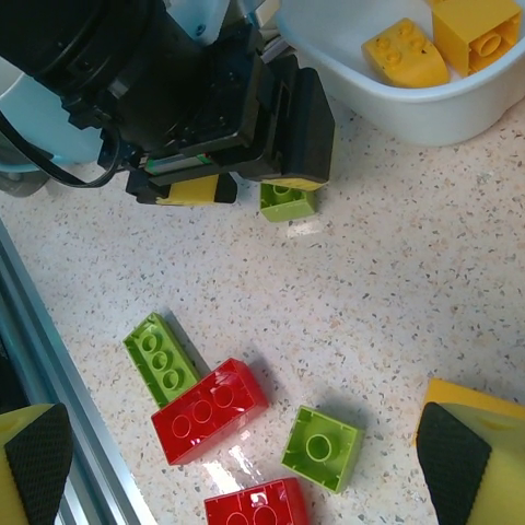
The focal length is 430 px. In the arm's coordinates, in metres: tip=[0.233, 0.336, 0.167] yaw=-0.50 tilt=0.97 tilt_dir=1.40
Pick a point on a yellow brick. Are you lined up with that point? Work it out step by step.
Yellow brick: pixel (405, 59)
Spot straight below the gripper: (372, 448)
Offset right in the image ≈ 0.056 m
Offset up in the image ≈ 0.225 m
Image right, in the arm's axes = (cos(yaw), sin(yaw)) = (cos(-0.50), sin(-0.50)) = (0.878, -0.479)
Image up, in the arm's axes = (-sin(yaw), cos(yaw)) = (0.479, 0.878)
Move = offset right * image right + offset up * image up = 0.056 * (0.878, -0.479) + 0.225 * (0.479, 0.878) = (0.157, 0.171) m
Target = tip + move = (0.233, 0.336) + (0.157, 0.171) = (0.390, 0.507) m
Distance to move = sqrt(0.157^2 + 0.171^2) = 0.232 m
Lined up (within 0.02 m)? 0.232 >= 0.02, so no
